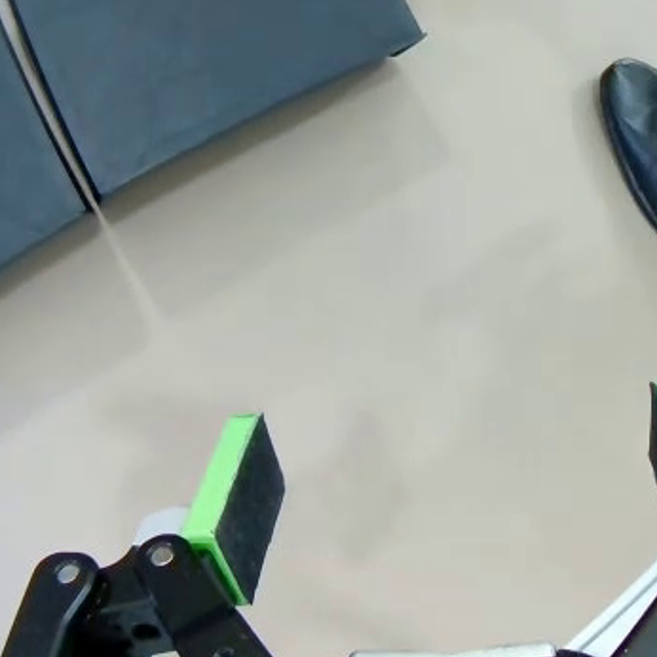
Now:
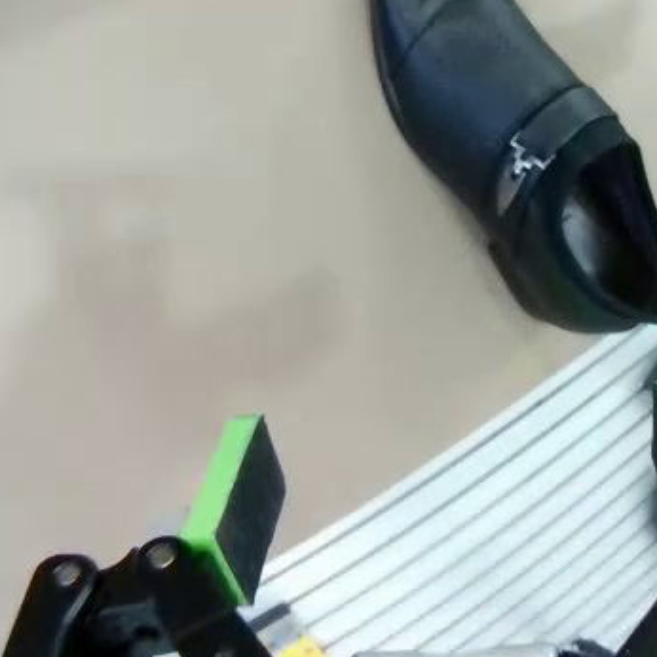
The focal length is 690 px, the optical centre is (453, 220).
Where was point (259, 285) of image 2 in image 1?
[586, 364]
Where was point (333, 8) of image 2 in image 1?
[585, 147]
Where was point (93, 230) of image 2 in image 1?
[457, 343]
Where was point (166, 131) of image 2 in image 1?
[495, 259]
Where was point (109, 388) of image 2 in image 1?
[488, 466]
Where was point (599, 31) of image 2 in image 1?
out of view
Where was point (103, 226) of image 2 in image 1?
[464, 339]
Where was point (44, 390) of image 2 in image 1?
[436, 477]
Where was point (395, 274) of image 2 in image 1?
out of view
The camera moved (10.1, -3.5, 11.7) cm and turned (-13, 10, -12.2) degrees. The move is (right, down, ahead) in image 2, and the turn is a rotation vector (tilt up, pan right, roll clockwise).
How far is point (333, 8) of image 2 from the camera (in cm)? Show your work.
Same point in image 1: (585, 147)
Lens distortion: too large to triangulate
Depth by eye ~ 37.5 cm
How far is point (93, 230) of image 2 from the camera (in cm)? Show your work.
Same point in image 1: (457, 343)
Lens distortion: too large to triangulate
Depth by eye ~ 31.3 cm
